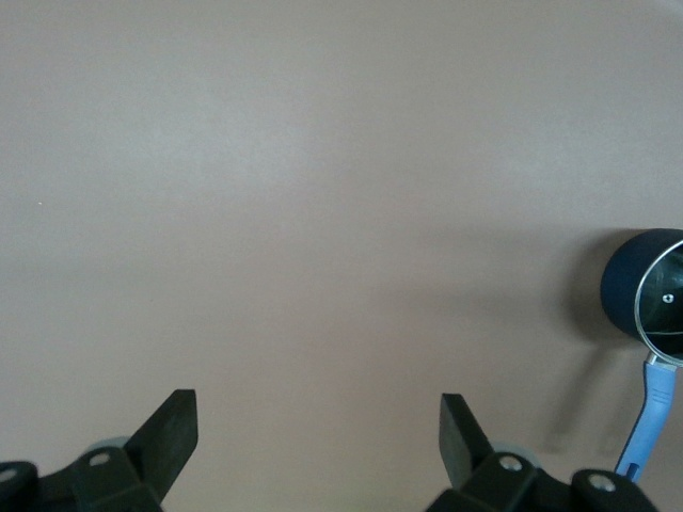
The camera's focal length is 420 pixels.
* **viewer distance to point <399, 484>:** 0.64 metres
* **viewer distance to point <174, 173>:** 0.57 metres
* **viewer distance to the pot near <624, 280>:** 0.52 metres
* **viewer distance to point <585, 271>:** 0.58 metres
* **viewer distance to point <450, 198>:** 0.57 metres
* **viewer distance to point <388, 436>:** 0.63 metres
